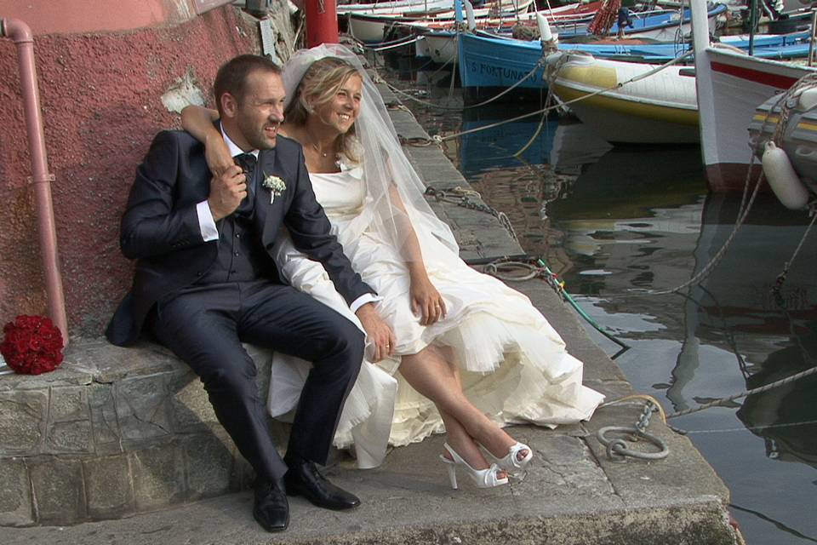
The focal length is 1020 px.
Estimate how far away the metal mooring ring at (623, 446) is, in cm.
352.9
